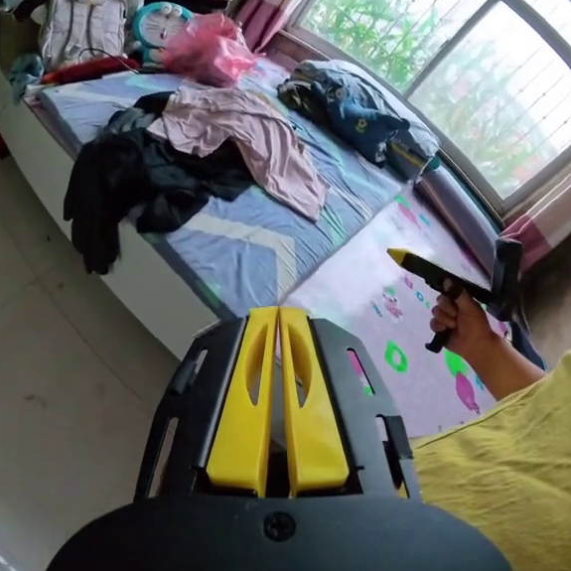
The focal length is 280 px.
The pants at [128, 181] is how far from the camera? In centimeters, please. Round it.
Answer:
75 centimeters
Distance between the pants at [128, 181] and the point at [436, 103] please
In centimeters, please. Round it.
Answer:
286 centimeters
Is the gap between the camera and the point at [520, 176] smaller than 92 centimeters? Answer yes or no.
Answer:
no
